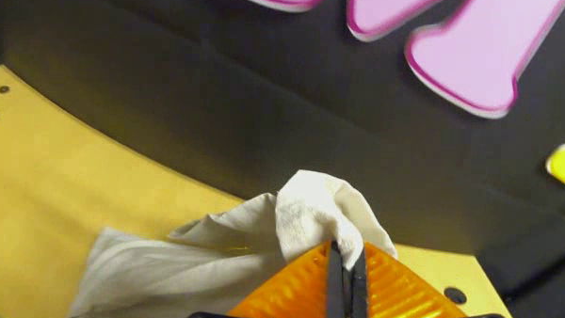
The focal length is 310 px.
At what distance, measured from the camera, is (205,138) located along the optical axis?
0.351 metres

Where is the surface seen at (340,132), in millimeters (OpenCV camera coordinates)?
(60, -31, 306)

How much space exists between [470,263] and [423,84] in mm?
534

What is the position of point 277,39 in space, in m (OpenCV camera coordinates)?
(-0.008, -0.118, 0.245)

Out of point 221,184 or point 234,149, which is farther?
point 221,184

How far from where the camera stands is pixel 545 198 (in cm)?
34.8

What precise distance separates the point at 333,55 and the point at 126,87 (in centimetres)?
24.3

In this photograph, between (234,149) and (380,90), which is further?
(234,149)

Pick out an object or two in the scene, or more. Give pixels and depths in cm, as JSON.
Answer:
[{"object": "trousers", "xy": [313, 214], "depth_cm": 14.7}]

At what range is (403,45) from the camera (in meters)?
0.230

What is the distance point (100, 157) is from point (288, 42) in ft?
1.176

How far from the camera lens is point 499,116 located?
0.260 metres

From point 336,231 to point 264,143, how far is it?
0.215 metres

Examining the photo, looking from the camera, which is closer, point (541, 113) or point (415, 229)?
point (541, 113)

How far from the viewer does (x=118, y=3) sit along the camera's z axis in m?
0.237

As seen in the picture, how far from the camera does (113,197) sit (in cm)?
37.6

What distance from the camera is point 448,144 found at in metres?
0.296

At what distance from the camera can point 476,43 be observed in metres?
0.211
